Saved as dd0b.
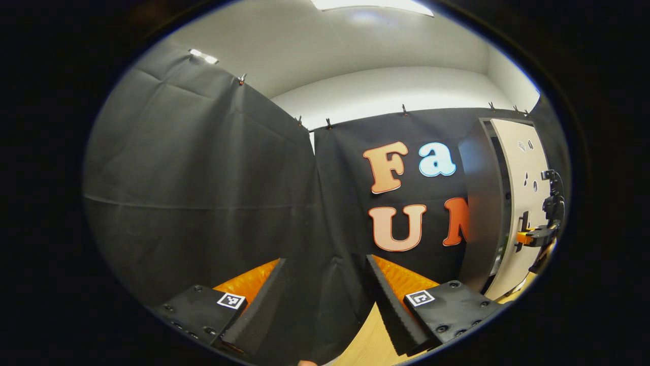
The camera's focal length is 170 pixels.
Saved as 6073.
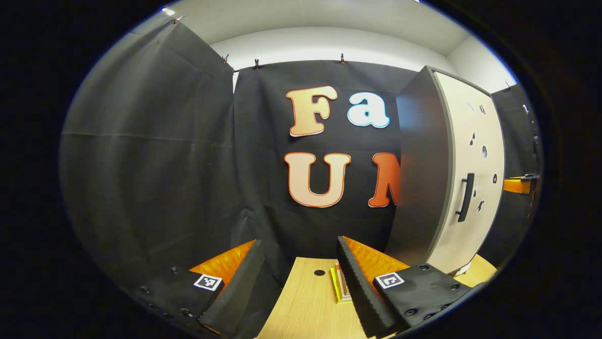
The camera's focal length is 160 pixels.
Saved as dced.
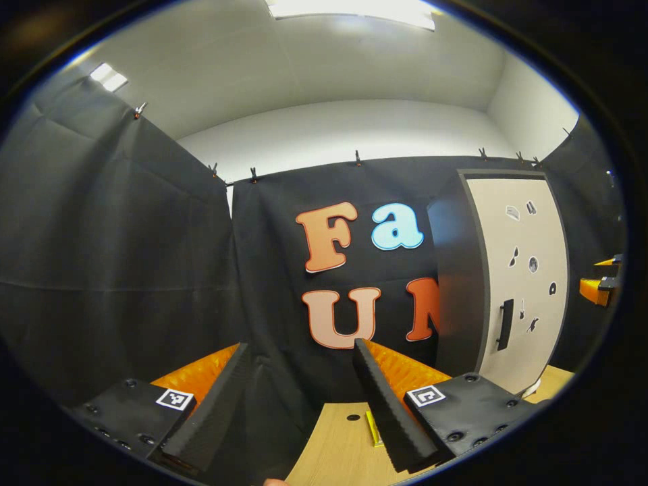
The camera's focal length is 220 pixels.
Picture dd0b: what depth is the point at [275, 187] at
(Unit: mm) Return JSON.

{"result_mm": 673}

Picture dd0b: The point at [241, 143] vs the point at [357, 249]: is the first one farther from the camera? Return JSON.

{"result": false}

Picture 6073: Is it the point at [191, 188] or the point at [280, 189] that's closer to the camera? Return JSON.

{"result": "point at [191, 188]"}

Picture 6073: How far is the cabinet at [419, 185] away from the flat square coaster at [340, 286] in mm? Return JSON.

{"result_mm": 560}

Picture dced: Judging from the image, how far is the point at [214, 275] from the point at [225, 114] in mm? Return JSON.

{"result_mm": 2448}

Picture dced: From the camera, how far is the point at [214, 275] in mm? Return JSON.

{"result_mm": 770}

